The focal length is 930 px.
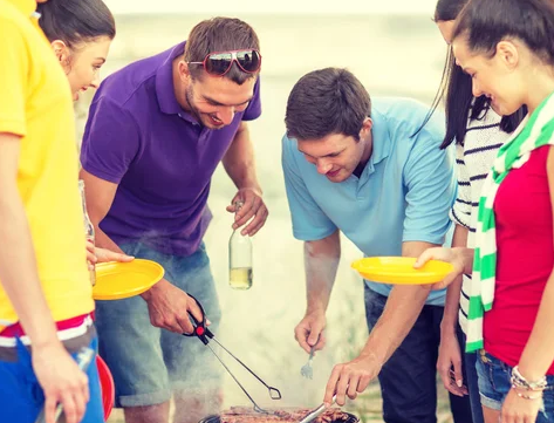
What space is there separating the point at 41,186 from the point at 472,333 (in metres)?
1.10

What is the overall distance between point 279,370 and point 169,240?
688mm

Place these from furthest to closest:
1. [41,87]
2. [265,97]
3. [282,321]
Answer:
[265,97], [282,321], [41,87]

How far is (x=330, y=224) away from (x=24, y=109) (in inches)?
72.8

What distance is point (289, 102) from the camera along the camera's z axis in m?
3.02

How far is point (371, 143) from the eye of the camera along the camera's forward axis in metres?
3.17

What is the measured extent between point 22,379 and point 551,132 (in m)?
1.20

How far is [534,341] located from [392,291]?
1041 mm

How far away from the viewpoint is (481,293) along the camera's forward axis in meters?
2.21

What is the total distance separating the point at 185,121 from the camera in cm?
319

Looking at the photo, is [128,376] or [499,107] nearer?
[499,107]

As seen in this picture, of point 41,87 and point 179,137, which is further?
point 179,137

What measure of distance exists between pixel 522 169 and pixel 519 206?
8 cm

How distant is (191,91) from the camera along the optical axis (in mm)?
3077

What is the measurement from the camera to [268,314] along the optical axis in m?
3.82

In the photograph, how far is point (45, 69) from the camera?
1758mm

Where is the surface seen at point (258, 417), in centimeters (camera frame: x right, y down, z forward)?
(-6, 67, 302)

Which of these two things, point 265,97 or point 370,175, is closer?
point 370,175

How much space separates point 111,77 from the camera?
3.25 metres

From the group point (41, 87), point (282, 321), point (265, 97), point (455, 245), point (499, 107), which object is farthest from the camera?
point (265, 97)

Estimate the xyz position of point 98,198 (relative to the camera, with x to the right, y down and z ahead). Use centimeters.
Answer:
(-59, -4, 309)

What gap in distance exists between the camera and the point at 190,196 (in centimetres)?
340

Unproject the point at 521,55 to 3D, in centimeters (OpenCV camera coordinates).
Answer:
(55, -35, 209)
